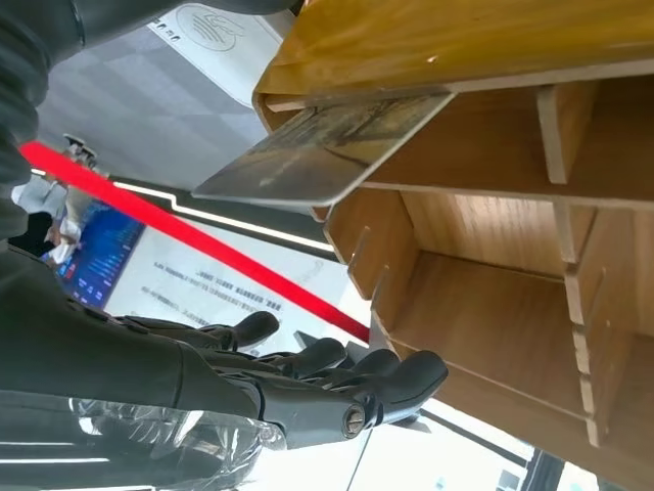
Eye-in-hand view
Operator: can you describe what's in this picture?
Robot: a black robotic hand reaches out beside a wooden shelf with open compartments, with a thin picture card sticking out of it, a red strap, and people and a screen in the background.
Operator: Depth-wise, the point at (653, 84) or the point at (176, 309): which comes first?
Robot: the point at (653, 84)
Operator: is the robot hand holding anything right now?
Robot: no, nothing in its fingers
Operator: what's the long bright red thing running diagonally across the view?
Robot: it looks like a red strap or barrier belt.
